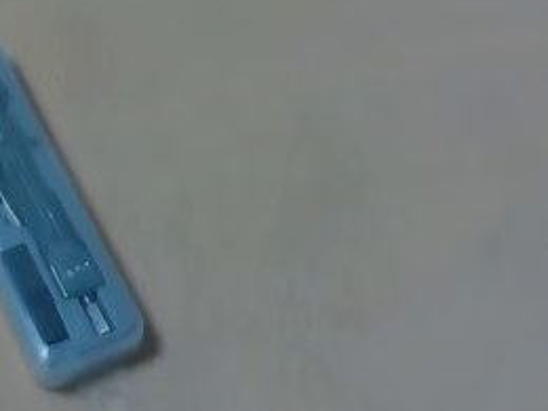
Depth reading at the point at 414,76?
44.4 cm
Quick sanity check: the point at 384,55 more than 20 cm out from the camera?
Yes
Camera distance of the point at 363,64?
44.5 cm
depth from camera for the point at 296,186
41.9 cm
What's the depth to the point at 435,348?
39.3 cm
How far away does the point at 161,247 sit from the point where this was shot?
40.4 cm
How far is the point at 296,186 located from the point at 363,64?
5.5 cm
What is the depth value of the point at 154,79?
43.7 cm
